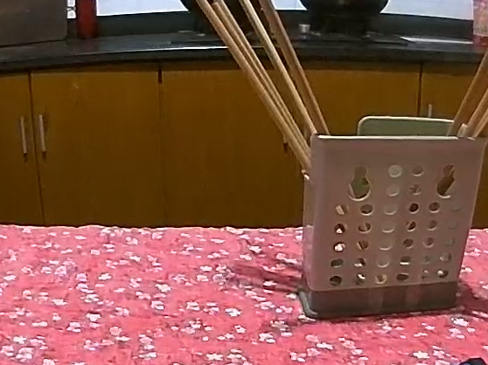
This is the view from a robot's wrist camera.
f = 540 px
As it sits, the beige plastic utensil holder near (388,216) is 13.7 cm tall.
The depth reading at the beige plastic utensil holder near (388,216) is 37.7 cm.
